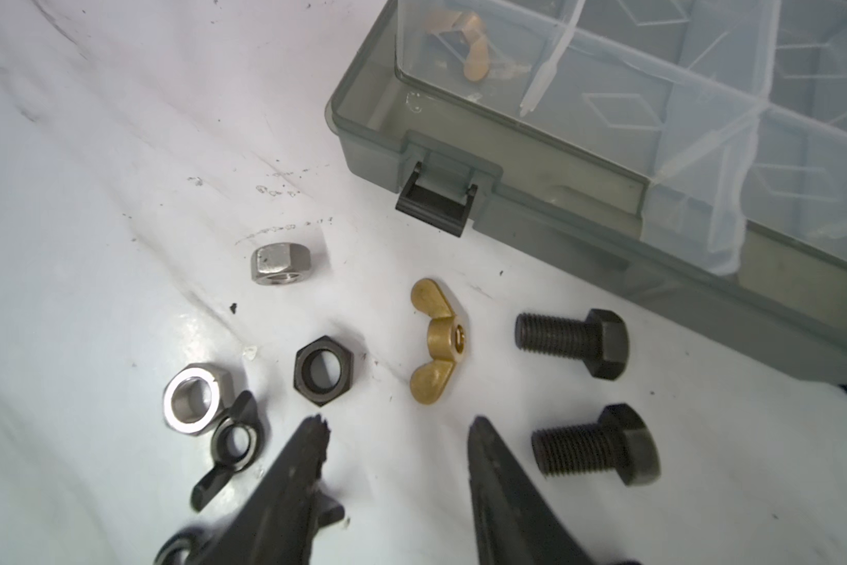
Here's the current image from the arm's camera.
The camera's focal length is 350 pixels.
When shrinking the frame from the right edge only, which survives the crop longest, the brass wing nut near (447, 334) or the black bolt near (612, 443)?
the brass wing nut
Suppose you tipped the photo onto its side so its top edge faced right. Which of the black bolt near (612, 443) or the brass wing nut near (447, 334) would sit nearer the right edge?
the brass wing nut
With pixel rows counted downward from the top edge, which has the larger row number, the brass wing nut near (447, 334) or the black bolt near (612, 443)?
the black bolt
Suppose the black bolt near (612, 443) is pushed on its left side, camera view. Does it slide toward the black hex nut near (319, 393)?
no
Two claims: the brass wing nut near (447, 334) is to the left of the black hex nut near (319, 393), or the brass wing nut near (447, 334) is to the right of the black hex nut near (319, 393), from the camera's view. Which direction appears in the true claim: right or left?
right
